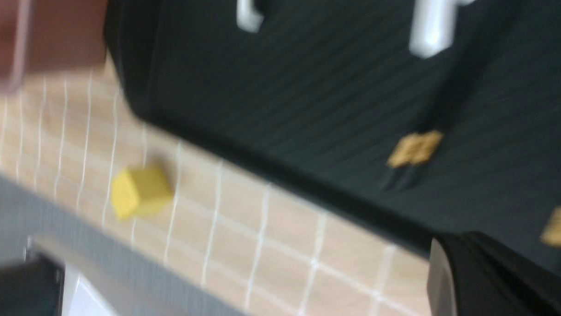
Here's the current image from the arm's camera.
The camera sees the yellow cube at (138,191) at a depth of 379 millimeters.
In camera coordinates, the tray at (312,84) has a depth of 295 millimeters.
Given the spot at pixel (486,8) and the spot at pixel (115,295), the farther one from the lens is the spot at pixel (115,295).
In camera coordinates, the spot at pixel (506,64) has a depth of 217 millimeters.
